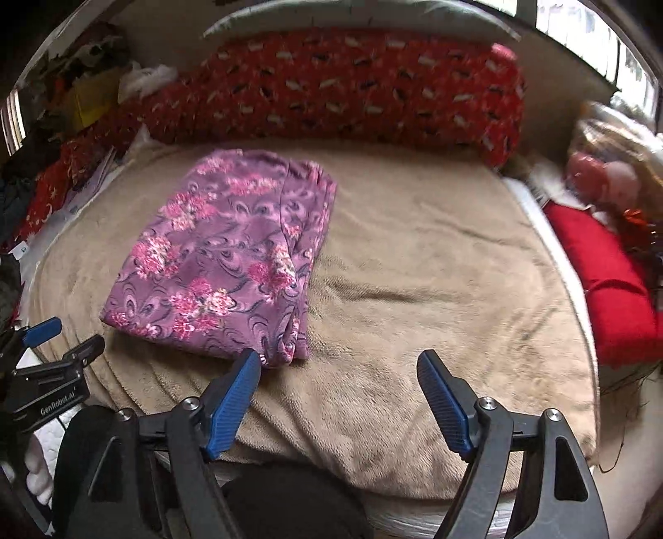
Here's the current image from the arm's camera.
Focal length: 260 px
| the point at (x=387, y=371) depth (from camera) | 19 cm |
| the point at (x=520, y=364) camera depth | 18 cm |
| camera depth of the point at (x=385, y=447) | 16 cm |
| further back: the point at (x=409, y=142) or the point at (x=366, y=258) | the point at (x=409, y=142) |
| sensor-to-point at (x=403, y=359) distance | 20 cm |
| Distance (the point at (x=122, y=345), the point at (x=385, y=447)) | 27 cm |
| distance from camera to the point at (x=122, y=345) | 19 cm |
